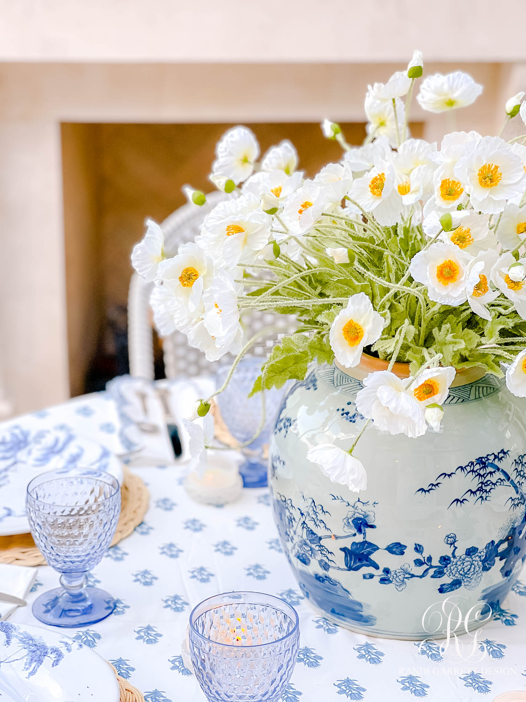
- the blue glass goblet at x=73, y=540 observed depth: 1081 mm
- Euclidean the point at x=397, y=408–the terracotta rim inside vase at x=404, y=370: 115 mm
- the point at x=397, y=408 depth from viewpoint: 901 mm
- Euclidean the blue glass goblet at x=73, y=540–the curved flower stem at x=240, y=356: 263 mm
